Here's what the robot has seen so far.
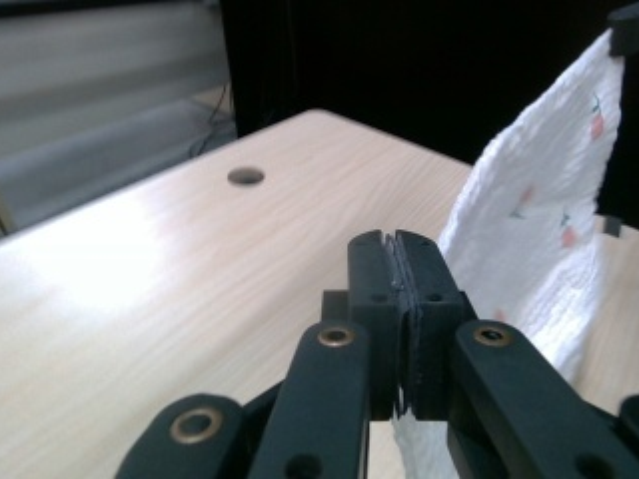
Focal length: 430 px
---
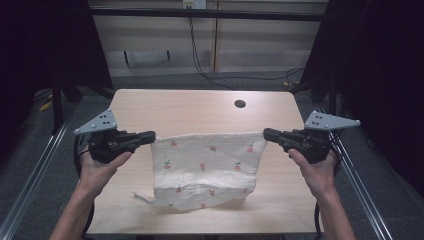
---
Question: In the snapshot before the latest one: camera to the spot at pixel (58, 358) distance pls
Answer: 358 millimetres.

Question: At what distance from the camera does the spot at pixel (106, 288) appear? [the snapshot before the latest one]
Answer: 421 millimetres.

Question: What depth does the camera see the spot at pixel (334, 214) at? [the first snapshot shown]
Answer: 528 millimetres.

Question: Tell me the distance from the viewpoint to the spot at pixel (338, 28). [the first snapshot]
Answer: 1159 millimetres.

